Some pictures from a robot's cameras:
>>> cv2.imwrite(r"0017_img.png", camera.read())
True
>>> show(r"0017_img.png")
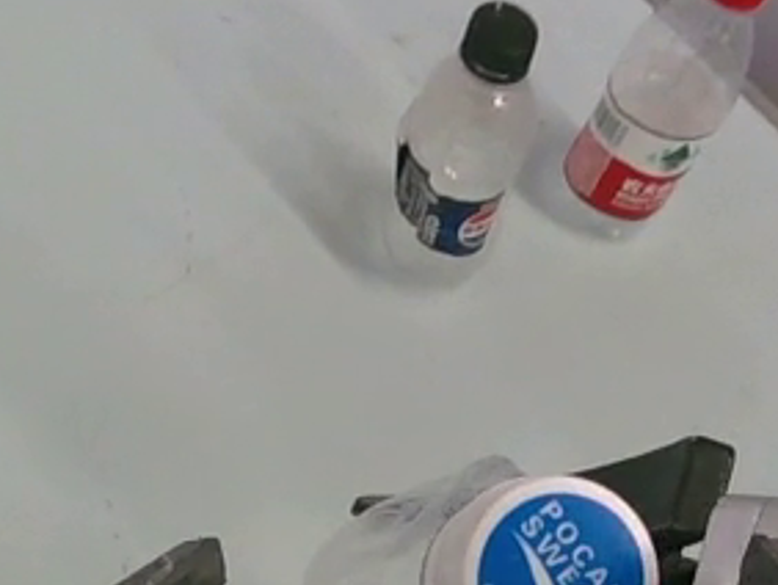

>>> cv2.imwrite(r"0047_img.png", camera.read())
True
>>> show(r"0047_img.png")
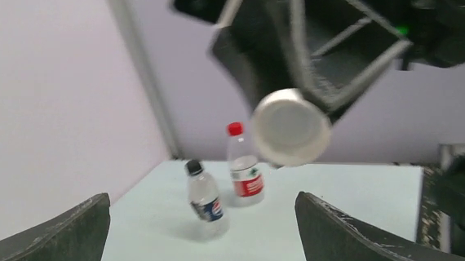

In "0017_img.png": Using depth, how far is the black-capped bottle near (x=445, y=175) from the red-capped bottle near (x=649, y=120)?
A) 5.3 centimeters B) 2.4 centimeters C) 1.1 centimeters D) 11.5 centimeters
D) 11.5 centimeters
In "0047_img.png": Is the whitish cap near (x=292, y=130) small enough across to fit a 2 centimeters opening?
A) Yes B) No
B) No
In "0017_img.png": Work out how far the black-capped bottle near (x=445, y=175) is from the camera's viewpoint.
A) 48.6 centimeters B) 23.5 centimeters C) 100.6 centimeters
A) 48.6 centimeters
